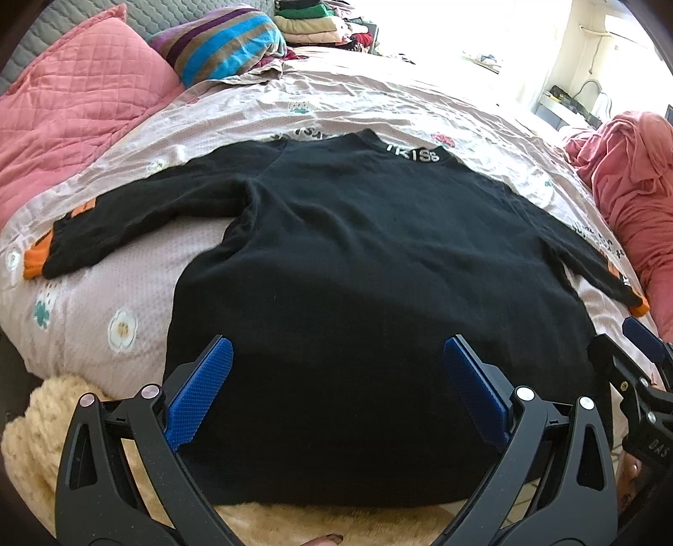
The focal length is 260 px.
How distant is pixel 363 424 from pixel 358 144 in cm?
34.7

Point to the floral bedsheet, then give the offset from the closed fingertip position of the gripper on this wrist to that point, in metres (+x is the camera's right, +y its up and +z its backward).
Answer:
[337,101], offset (0.003, 0.404, -0.359)

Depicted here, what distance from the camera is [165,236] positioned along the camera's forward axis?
8.08 inches

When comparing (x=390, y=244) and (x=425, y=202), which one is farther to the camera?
(x=425, y=202)

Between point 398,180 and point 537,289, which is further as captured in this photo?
point 398,180

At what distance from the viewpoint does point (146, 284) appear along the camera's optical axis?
17.3 cm

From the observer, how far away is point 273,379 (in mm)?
141

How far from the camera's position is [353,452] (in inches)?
5.10

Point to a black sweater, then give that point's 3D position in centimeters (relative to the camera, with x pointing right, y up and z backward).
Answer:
(358, 273), at (1.7, -0.4, -19.8)

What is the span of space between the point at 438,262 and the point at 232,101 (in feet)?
1.725

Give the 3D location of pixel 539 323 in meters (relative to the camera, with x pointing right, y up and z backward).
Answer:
(0.203, -0.056, -0.196)

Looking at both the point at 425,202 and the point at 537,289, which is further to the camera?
the point at 425,202

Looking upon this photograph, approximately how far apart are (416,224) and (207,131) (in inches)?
14.48

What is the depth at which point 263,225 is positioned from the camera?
0.215 metres

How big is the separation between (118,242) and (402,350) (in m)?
0.270

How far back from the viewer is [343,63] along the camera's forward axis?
35.66 inches

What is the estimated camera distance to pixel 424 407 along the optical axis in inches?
5.72

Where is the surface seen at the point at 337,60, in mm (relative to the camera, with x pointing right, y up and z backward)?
(8, 987, -944)

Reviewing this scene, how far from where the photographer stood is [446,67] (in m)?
1.946
